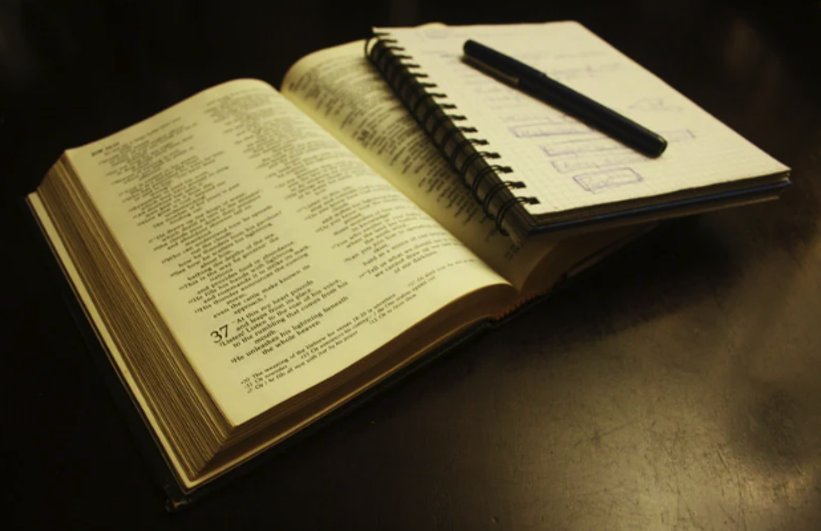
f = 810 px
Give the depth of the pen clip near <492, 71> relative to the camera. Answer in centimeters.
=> 47.1 centimeters
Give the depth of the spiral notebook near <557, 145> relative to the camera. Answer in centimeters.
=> 41.7 centimeters
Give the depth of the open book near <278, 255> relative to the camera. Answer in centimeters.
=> 37.8 centimeters
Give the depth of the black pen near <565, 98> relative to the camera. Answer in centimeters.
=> 44.7 centimeters
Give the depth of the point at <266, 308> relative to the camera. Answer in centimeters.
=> 35.7 centimeters
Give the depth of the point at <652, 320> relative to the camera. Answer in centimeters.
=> 39.5 centimeters
